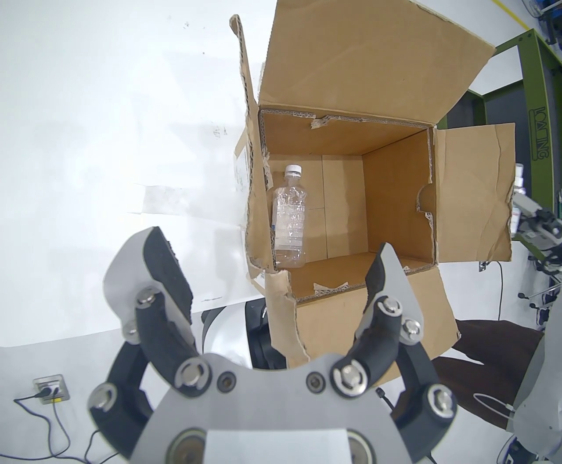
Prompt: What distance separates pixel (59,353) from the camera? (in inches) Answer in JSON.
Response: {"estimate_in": 30.3}

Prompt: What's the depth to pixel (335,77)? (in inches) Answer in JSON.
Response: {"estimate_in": 8.9}

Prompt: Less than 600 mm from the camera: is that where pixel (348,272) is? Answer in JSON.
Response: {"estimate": true}

